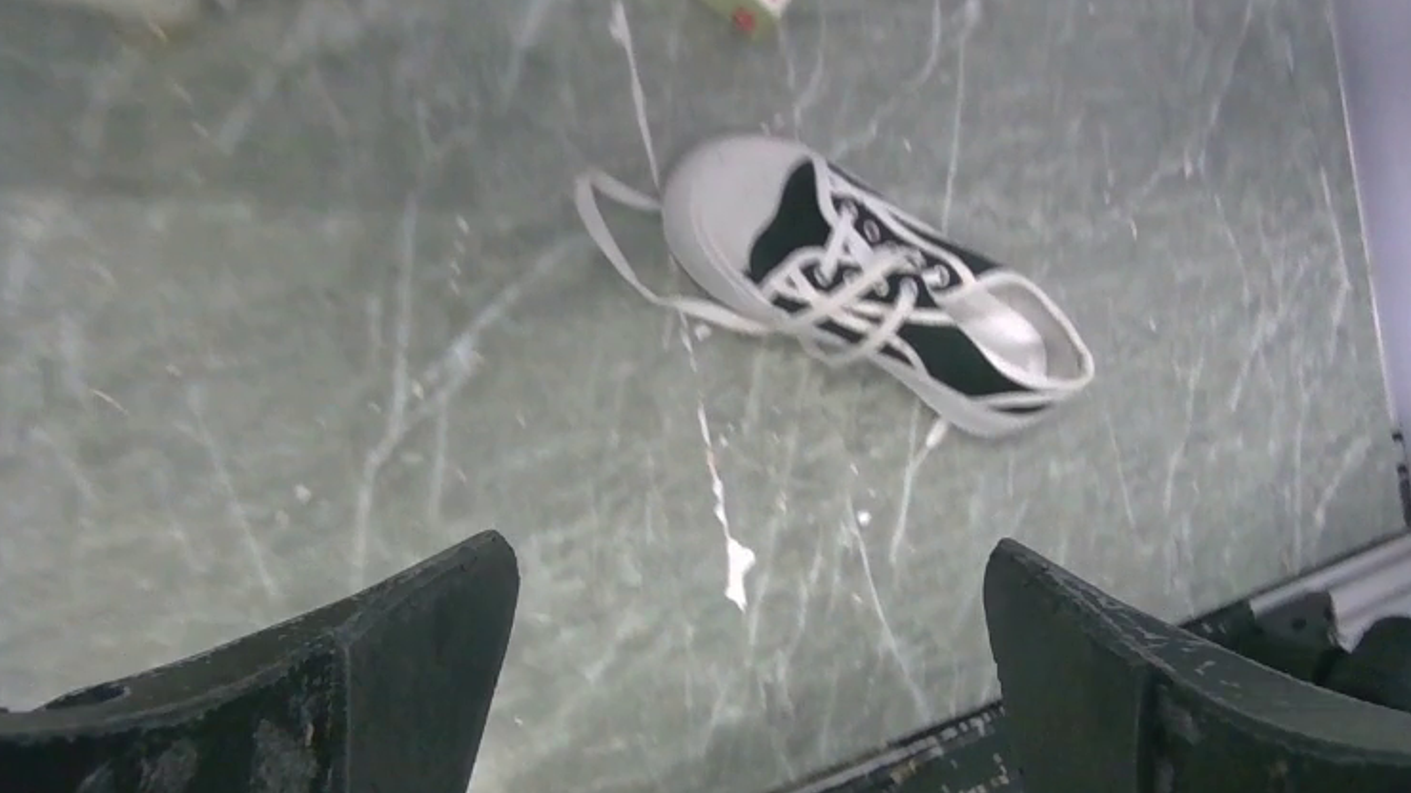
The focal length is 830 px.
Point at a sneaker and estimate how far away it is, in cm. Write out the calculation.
Position in the image: (824, 269)
Opposite edges: (664, 197), (1092, 375)
Apparent size = √((1092 − 664)² + (375 − 197)²) = 464 px
Actual size ≈ 24.3 cm
Depth = focal length × actual size / apparent size = 830 × 24.3 / 464 = 43.5 cm
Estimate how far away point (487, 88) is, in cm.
40.2
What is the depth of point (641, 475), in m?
0.43
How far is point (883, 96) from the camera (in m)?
0.49
